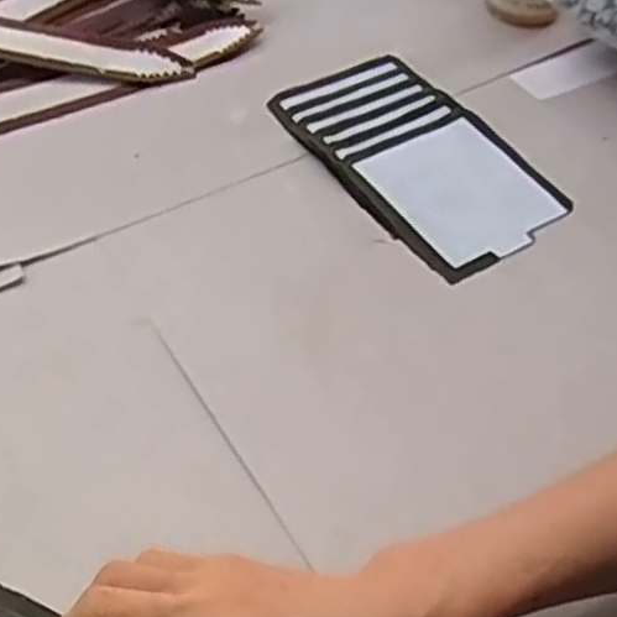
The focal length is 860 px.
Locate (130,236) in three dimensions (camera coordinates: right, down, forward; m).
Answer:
(-0.115, -0.046, 0.563)

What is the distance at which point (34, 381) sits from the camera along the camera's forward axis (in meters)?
0.48

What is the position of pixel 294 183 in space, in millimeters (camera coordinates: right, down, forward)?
(-9, -86, 605)

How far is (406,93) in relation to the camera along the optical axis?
0.66m

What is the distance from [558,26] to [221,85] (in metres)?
0.28

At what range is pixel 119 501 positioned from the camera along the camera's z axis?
0.44 m

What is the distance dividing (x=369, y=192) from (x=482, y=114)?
4.87 inches

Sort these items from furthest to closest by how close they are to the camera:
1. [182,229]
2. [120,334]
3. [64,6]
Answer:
[64,6]
[182,229]
[120,334]

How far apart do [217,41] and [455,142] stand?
0.21 metres

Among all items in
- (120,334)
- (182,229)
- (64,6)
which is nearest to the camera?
(120,334)

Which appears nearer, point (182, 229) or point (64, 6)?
point (182, 229)

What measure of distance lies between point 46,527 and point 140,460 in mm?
59

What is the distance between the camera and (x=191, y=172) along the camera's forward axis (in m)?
0.61

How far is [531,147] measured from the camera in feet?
2.07

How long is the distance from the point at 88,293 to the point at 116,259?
3.4 centimetres

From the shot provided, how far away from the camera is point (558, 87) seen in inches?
27.29

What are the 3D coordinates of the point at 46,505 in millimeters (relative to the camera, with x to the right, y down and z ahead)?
(-134, 101, 435)

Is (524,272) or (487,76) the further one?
(487,76)

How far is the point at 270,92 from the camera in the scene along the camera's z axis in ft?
2.21

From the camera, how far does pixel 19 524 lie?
424 millimetres

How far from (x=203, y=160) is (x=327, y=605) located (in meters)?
0.37

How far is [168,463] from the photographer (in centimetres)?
45.7
